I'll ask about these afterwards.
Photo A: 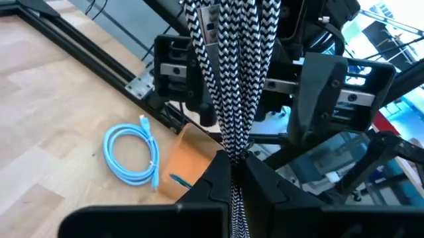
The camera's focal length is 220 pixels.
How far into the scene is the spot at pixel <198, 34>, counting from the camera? Approx. 0.084 m
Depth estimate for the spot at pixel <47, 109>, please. Approx. 0.411 m
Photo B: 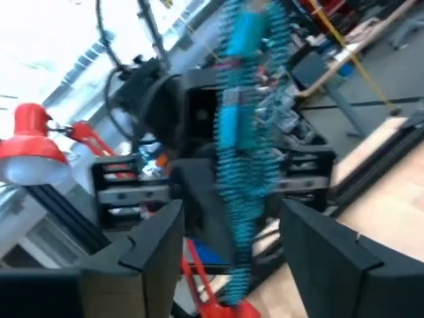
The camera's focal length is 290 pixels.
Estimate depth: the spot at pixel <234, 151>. Approx. 0.139 m
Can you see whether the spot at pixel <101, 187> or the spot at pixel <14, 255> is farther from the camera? The spot at pixel <14, 255>
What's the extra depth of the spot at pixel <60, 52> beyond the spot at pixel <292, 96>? Approx. 1.250 m
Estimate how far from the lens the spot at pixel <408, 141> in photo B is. Approx. 0.642 m
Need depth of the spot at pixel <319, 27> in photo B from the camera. Approx. 3.854 m
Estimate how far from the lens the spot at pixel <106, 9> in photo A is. Approx. 2.214 m
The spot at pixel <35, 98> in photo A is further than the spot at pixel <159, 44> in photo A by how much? Approx. 0.223 m
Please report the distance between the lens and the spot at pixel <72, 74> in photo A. Approx. 0.494 m
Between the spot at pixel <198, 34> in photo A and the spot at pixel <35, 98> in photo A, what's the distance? Approx. 0.469 m
